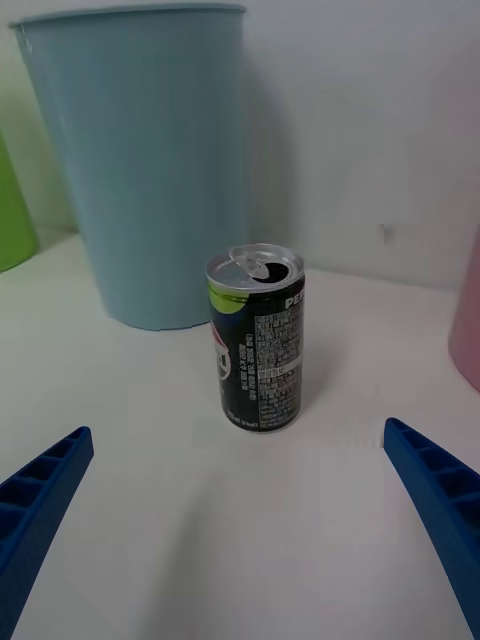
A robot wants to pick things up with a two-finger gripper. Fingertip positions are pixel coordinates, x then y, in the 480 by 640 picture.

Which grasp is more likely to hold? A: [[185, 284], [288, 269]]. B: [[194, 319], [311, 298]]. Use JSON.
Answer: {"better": "B", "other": "misses"}

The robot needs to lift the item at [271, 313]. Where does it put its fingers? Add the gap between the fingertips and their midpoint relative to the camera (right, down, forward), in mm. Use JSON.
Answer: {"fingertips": [[191, 317], [322, 311]], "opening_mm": 73, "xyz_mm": [12, -5, 220]}

